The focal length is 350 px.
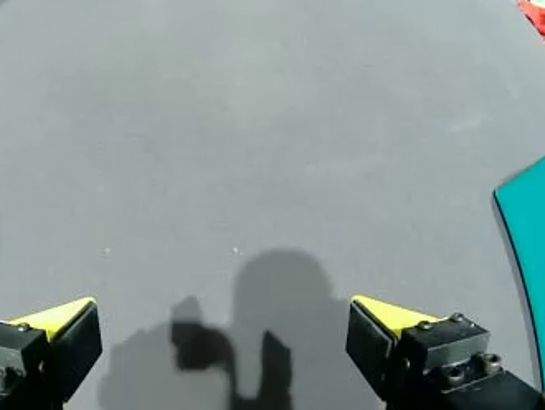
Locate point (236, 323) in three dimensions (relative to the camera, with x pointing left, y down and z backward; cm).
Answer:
(2.4, 8.6, -24.3)

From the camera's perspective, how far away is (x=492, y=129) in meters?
0.338

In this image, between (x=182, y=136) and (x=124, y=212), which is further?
(x=182, y=136)

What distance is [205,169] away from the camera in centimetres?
27.9

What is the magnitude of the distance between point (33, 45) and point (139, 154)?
21.6cm

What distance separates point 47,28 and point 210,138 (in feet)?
0.861

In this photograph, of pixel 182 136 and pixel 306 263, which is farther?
pixel 182 136

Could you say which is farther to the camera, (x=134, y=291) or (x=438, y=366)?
(x=134, y=291)

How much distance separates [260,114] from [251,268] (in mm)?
135

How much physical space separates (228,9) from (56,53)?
0.660 ft

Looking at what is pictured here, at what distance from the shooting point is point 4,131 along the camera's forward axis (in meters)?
0.266

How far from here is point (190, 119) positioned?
293 mm

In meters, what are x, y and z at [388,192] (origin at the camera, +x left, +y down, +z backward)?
(-0.102, -0.010, -0.294)

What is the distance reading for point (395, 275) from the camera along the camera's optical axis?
27.0 centimetres

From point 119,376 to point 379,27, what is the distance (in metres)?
0.439

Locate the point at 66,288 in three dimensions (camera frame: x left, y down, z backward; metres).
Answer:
(0.156, 0.068, -0.232)

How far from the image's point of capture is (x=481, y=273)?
0.279 meters

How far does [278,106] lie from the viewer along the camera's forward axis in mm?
308

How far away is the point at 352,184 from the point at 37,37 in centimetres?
38.7

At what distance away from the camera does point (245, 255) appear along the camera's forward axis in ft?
0.854

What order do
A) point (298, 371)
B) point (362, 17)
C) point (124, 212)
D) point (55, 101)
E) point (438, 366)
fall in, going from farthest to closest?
point (362, 17) > point (55, 101) > point (124, 212) > point (298, 371) > point (438, 366)

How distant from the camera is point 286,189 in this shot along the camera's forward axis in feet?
0.927

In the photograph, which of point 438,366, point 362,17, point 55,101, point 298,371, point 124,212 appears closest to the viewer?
point 438,366
